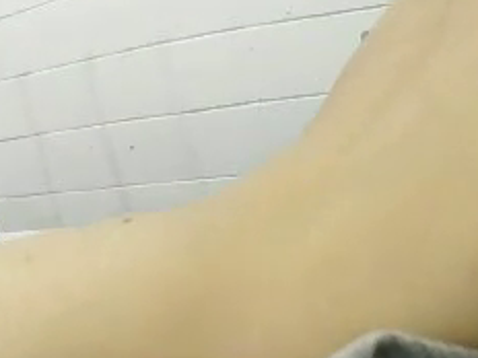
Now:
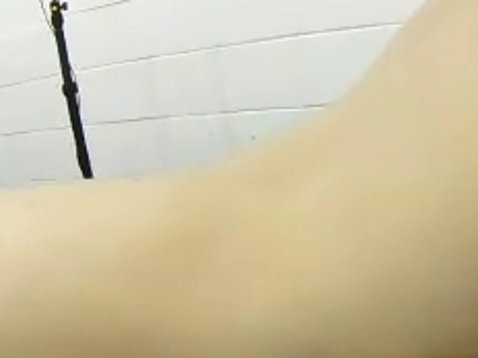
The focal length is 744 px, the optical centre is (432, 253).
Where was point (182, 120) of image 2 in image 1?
[61, 135]
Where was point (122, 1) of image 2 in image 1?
out of view
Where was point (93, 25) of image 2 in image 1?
out of view
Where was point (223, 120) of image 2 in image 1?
[102, 132]
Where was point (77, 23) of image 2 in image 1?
out of view
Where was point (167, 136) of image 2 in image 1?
[48, 153]
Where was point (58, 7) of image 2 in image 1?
out of view
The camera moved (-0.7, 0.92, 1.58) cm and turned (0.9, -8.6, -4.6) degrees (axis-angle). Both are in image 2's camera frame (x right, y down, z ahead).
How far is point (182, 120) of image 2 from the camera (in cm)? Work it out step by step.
Same point in image 1: (61, 135)
Lens distortion: too large to triangulate
Estimated depth ≈ 212.6 cm
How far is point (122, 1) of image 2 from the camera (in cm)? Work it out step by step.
Same point in image 1: out of view, so can't triangulate
Estimated depth ≈ 206.3 cm
